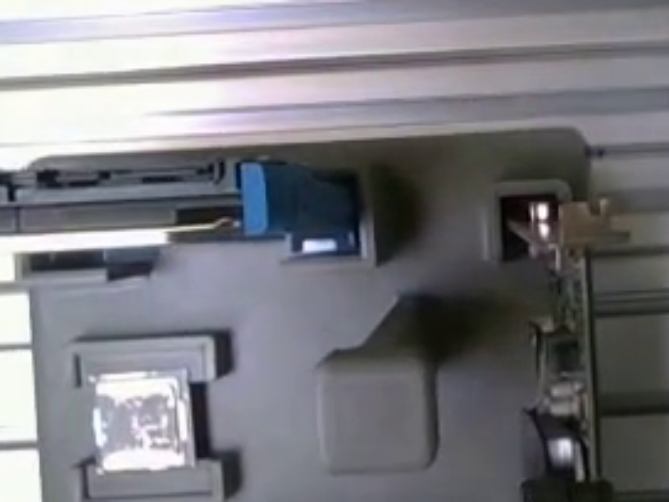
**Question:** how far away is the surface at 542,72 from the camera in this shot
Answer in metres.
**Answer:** 0.367 metres

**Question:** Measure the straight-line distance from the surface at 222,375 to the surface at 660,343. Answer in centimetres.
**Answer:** 16.9 centimetres

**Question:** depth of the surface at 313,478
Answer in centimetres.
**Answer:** 38.3 centimetres

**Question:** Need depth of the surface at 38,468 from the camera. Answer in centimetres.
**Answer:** 40.7 centimetres

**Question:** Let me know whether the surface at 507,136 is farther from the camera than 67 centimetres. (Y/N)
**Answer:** N

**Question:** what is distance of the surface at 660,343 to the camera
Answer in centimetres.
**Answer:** 36.6 centimetres

